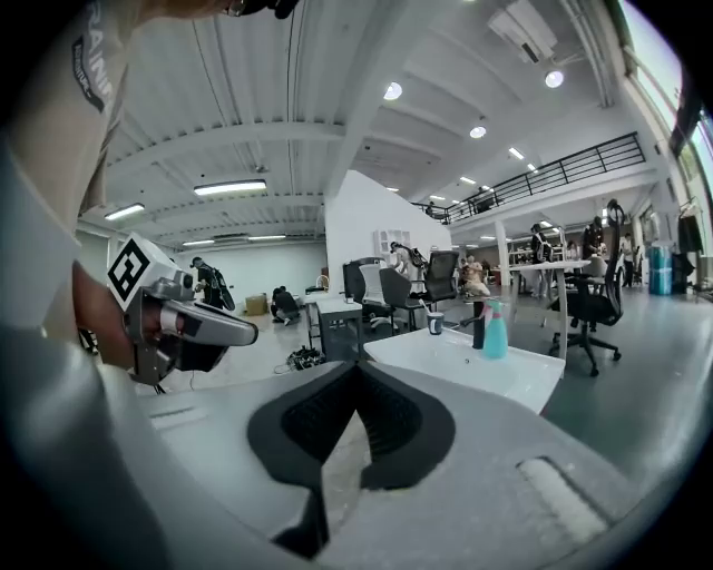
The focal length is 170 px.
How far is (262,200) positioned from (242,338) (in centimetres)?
379.8

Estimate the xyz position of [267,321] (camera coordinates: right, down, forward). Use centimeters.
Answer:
(-253.6, 112.2, 440.6)

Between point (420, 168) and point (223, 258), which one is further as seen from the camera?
point (420, 168)

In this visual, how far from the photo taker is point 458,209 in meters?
6.546

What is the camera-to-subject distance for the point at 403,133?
4705 millimetres

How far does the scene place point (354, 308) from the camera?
156.0 cm

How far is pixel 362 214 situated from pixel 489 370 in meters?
3.981

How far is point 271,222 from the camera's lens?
447.9cm

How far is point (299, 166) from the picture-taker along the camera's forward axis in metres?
2.224

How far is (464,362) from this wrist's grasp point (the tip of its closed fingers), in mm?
519

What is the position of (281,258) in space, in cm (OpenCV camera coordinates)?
(-268.2, -81.0, 563.7)

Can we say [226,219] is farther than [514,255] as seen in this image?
No

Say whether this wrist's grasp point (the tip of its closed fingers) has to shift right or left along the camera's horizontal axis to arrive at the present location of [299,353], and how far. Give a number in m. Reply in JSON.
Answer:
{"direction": "left", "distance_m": 0.752}

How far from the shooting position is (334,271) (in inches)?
121.36

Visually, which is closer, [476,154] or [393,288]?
[393,288]

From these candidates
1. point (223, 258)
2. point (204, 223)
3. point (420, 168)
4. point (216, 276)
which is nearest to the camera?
point (216, 276)

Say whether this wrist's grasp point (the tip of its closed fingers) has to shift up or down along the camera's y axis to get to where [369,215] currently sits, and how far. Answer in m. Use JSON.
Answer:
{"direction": "up", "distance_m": 1.674}

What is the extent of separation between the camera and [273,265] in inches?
219.02

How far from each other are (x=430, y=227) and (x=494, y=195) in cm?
311.7

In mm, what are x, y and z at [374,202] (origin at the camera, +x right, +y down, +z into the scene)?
(443, -2020, 4030)

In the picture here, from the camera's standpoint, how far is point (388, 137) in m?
4.886

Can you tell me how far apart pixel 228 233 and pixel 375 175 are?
6365mm

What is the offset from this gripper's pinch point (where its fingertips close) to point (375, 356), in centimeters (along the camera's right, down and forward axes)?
(7.4, 21.9, 47.2)

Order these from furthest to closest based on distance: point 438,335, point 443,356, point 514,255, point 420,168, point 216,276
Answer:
point 420,168 > point 514,255 > point 216,276 > point 438,335 > point 443,356

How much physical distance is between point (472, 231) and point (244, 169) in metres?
7.191

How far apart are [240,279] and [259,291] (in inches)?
31.18

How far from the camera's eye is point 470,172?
5529mm
